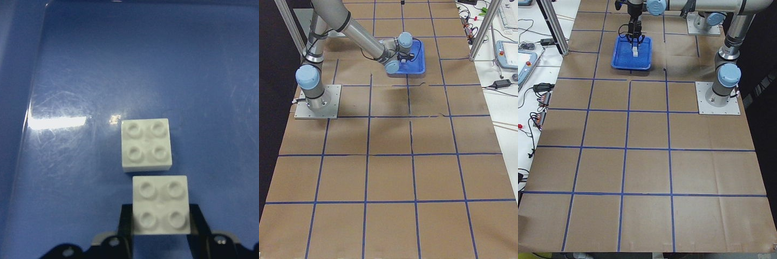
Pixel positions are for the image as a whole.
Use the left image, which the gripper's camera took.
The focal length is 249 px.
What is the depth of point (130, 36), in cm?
21.3
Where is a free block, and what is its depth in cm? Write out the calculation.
Position in the image: (146, 145)
Endpoints: (121, 143), (170, 143)
Size in pixels = 170 - 121 = 49 px
Actual size ≈ 3.1 cm
Depth = focal length * actual size / size in pixels = 249 * 3.1 / 49 = 15.8 cm
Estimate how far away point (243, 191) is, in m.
0.172
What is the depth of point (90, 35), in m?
0.213
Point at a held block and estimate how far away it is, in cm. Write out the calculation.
Position in the image: (160, 205)
Endpoints: (160, 176), (162, 234)
Size in pixels = sqrt((162 - 160)^2 + (234 - 176)^2) = 58 px
Actual size ≈ 3.2 cm
Depth = focal length * actual size / size in pixels = 249 * 3.2 / 58 = 13.7 cm
